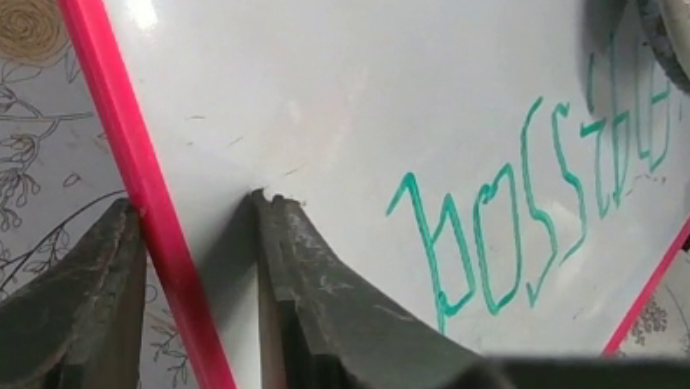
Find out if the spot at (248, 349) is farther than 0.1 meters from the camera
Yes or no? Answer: Yes.
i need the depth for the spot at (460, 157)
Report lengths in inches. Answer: 8 inches.
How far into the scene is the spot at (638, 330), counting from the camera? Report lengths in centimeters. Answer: 37 centimeters.
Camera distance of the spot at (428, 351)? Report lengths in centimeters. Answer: 8 centimeters.
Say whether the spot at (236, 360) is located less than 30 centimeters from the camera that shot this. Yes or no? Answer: Yes.
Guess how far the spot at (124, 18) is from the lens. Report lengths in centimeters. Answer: 11 centimeters.
